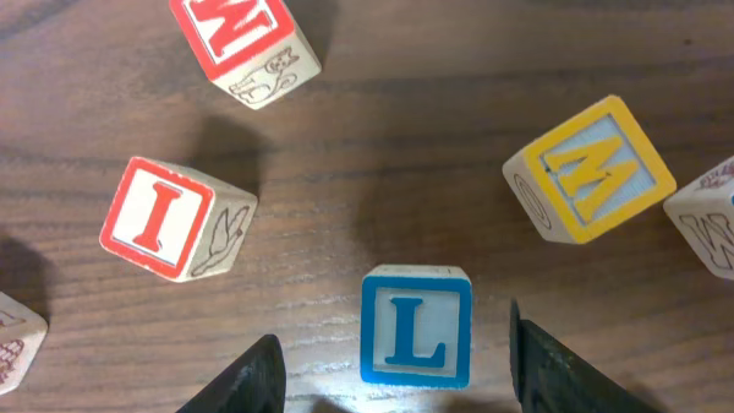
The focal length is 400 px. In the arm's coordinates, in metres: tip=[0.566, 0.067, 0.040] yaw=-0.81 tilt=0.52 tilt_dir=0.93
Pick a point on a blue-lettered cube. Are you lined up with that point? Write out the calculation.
Blue-lettered cube: pixel (724, 212)
Where the gripper would land: (390, 351)
Offset right in the image: about 0.088 m
Offset up in the image: about 0.039 m
Image right, in the arm's axes = (cos(yaw), sin(yaw)) = (cos(-0.81), sin(-0.81)) = (0.689, -0.724)
Image up, in the arm's axes = (-sin(yaw), cos(yaw)) = (0.724, 0.689)
Move = offset right * image right + offset up * image up = 0.088 * (0.689, -0.724) + 0.039 * (0.724, 0.689) = (0.089, -0.037) m
Target = tip + move = (0.566, 0.067) + (0.089, -0.037) = (0.655, 0.030) m
Distance to move = sqrt(0.089^2 + (-0.037)^2) = 0.096 m
Lined up (within 0.02 m)? 0.096 >= 0.02, so no
